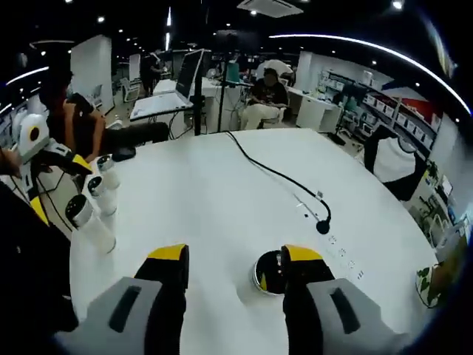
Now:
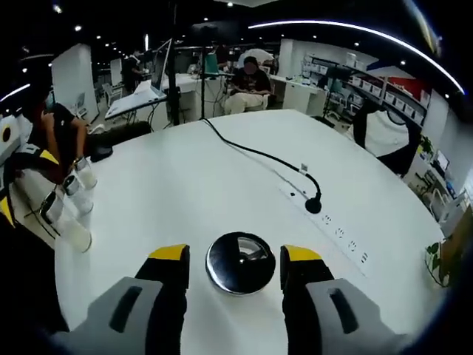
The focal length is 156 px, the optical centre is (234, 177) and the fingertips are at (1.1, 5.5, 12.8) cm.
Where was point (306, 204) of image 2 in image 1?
[317, 225]
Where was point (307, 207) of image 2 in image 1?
[318, 228]
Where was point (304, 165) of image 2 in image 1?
[320, 192]
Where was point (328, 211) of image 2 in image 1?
[334, 233]
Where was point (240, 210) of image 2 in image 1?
[260, 226]
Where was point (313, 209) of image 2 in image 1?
[322, 230]
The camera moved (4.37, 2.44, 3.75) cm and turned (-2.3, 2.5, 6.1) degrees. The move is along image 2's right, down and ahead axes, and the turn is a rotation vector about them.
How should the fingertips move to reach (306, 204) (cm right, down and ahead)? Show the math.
Same point in image 1: (317, 225)
Lens distortion: too large to triangulate
Estimated depth: about 29.8 cm
Right of the camera: about 15.1 cm
Down from the camera: about 5.7 cm
From the fingertips = (right, down, depth) - fingertips = (15.1, 5.7, 29.8) - (1.1, 5.5, 12.8) = (14.0, 0.2, 17.0) cm
Between the fingers? no
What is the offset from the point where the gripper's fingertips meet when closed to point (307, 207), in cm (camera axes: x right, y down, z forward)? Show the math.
Same point in image 1: (318, 228)
Lens distortion: too large to triangulate
Estimated depth: about 29.1 cm
Right of the camera: about 15.1 cm
Down from the camera: about 6.2 cm
From the fingertips = (right, down, depth) - fingertips = (15.1, 6.2, 29.1) - (1.1, 5.5, 12.8) = (14.0, 0.7, 16.3) cm
Between the fingers? no
